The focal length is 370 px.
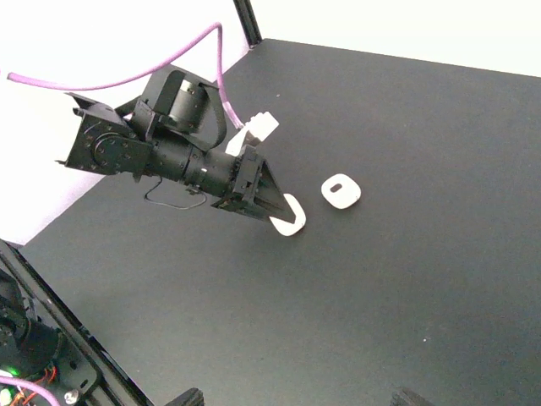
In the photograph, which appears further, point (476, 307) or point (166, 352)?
point (166, 352)

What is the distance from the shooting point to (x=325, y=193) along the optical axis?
511 mm

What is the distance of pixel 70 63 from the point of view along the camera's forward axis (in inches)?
25.99

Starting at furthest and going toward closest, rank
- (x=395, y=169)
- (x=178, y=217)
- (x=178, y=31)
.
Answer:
(x=178, y=31) > (x=178, y=217) > (x=395, y=169)

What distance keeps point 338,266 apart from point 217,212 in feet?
0.708

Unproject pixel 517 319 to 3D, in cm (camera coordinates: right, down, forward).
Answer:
(25.3, 11.9, 35.9)

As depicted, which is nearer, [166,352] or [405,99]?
[166,352]

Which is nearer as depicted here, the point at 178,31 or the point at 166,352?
the point at 166,352

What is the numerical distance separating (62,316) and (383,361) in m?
0.446

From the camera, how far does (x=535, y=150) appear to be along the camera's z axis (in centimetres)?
47.8

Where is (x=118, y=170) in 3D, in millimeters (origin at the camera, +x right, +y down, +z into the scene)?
(-153, -33, 376)

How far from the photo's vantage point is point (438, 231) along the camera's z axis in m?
0.446

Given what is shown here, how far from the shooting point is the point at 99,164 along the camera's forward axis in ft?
1.193

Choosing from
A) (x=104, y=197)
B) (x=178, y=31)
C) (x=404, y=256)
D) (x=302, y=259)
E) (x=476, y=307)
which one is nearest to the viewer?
(x=476, y=307)

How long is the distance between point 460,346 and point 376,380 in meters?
0.091

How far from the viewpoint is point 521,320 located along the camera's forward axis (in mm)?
357

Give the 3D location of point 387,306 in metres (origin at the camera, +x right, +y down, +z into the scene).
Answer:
(0.132, 0.117, 0.406)

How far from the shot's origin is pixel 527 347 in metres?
0.341

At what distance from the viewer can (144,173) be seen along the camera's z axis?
41.4 cm

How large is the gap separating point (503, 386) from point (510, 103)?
1.378 ft

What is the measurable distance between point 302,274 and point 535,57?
1.655 ft

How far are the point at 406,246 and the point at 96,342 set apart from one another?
425 mm

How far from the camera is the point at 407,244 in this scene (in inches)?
17.60
